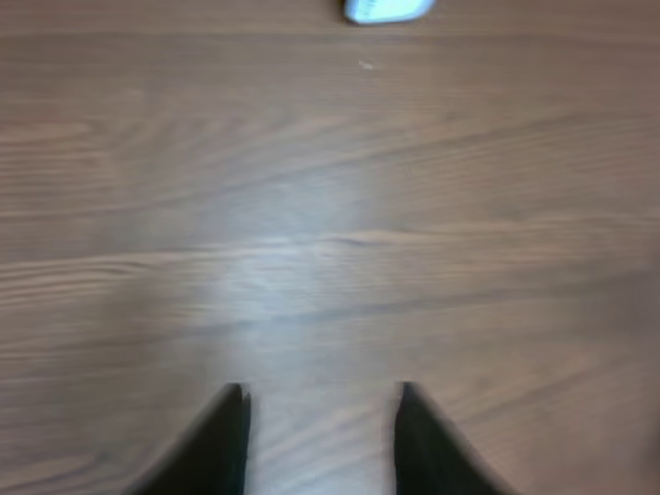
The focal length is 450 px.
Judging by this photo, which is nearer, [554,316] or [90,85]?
[90,85]

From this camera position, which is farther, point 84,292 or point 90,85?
point 90,85

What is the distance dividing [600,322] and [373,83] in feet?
1.19

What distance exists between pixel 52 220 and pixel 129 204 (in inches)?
2.54

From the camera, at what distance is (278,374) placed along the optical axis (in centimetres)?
40.5

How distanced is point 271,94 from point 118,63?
0.14 m

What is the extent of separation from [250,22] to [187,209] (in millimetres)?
204

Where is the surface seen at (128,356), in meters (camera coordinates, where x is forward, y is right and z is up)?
(0.375, -0.173, -0.094)

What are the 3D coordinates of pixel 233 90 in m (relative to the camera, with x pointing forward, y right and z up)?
(0.433, -0.095, 0.154)

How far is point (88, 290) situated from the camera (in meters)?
0.38

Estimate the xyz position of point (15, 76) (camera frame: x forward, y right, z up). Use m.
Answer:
(0.386, -0.280, 0.152)

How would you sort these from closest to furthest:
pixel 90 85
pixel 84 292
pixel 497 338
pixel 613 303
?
pixel 84 292 < pixel 90 85 < pixel 497 338 < pixel 613 303

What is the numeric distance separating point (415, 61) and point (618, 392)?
0.42m

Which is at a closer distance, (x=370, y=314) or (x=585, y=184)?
(x=370, y=314)

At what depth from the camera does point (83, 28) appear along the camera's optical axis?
0.41 metres

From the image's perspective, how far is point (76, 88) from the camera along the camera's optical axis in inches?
15.63

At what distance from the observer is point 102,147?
395 mm

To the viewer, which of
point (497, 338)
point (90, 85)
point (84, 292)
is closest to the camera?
point (84, 292)

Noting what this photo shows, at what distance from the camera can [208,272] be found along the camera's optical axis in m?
0.40

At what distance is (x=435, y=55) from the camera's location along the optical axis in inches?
19.54

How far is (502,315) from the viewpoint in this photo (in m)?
0.47

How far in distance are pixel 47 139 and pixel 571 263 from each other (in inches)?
21.34

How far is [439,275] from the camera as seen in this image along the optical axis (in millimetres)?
459
